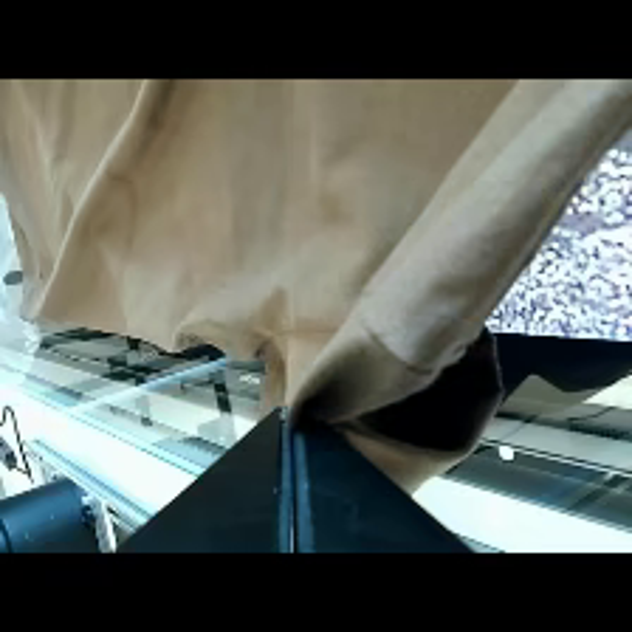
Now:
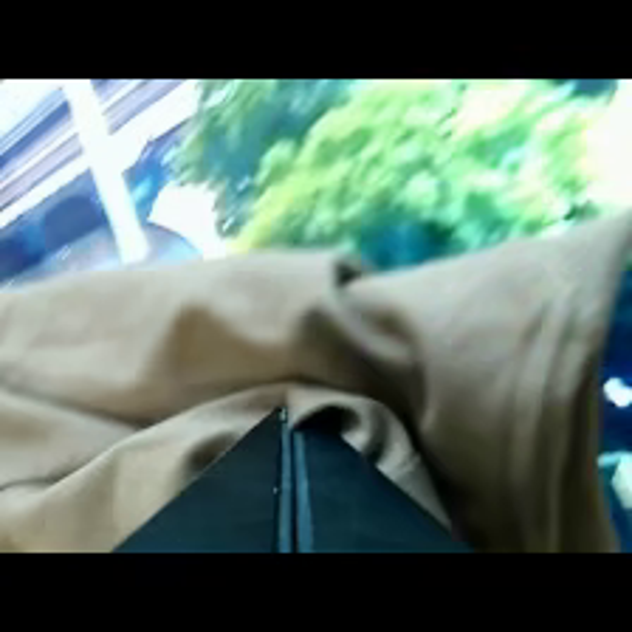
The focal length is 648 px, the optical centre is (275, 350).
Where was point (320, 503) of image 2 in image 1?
on the gripper
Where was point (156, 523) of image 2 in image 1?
on the gripper
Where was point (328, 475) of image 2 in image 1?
on the gripper
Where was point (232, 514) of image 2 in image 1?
on the gripper
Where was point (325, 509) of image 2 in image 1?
on the gripper
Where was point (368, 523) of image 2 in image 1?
on the gripper
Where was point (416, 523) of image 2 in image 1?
on the gripper
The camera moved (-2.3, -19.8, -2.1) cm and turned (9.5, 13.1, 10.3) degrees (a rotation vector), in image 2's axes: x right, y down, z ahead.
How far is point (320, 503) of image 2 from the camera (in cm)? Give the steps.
Match in image 1: it moves with the camera, so can't triangulate
Depth by eye ~ 11.4 cm
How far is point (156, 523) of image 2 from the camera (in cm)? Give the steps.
Match in image 1: it moves with the camera, so can't triangulate
Depth by eye ~ 10.5 cm
